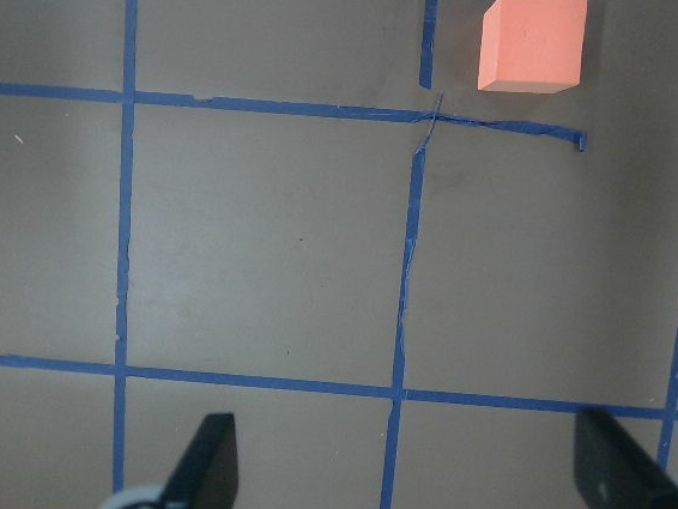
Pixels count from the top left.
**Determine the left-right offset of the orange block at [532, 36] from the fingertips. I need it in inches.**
Roughly 4.2 in right.

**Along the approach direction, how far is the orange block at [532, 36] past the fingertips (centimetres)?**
Approx. 25.1 cm.

